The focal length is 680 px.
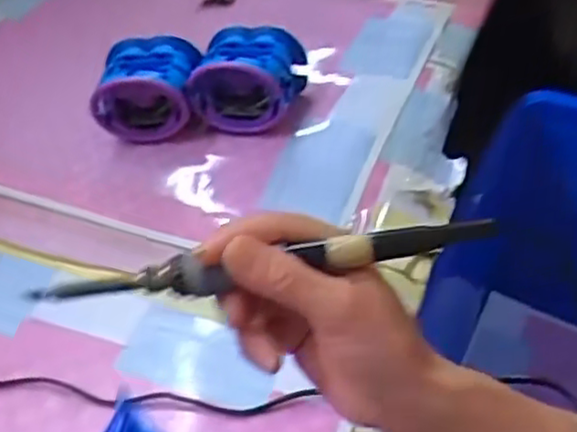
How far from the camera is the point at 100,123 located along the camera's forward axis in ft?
1.900

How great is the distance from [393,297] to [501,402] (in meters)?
0.079

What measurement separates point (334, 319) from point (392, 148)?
0.997 feet

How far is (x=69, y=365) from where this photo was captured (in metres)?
0.451

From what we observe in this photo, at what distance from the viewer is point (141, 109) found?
577 millimetres

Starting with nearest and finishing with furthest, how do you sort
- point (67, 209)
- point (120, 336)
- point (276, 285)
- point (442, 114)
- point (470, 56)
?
point (276, 285) < point (120, 336) < point (67, 209) < point (442, 114) < point (470, 56)

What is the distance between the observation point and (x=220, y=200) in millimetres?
546

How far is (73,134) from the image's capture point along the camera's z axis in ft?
2.069

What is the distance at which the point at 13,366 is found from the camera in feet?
1.475

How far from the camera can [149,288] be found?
0.311m

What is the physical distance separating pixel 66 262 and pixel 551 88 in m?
0.613

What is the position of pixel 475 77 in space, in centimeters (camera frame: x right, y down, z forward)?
(19.4, -14.5, 72.6)

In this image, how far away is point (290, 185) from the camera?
54.7 centimetres

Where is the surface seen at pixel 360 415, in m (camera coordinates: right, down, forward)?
(0.034, 0.095, 0.329)

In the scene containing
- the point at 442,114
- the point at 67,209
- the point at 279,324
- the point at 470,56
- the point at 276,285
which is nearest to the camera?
the point at 276,285

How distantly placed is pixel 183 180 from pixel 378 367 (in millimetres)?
316

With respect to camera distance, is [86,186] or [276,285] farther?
[86,186]

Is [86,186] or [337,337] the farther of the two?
[86,186]

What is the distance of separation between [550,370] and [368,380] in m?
1.044

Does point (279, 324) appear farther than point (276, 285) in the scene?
Yes

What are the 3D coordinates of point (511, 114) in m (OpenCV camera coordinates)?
(0.255, -0.116, 0.798)

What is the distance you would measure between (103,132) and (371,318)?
362 millimetres

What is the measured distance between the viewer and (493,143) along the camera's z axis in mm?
767
